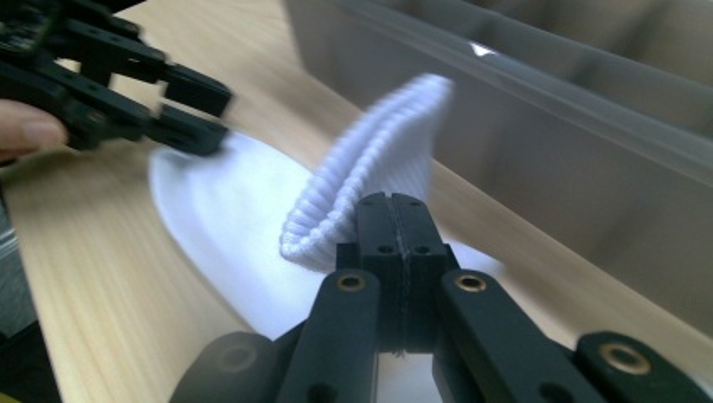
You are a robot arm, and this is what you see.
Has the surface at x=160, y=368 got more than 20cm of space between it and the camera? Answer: no
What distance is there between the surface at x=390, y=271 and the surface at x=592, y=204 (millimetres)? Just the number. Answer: 100
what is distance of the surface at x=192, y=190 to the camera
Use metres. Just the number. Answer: 0.212
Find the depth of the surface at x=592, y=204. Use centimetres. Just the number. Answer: 13.6
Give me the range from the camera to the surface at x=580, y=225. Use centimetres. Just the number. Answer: 14.8
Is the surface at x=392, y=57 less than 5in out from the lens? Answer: no
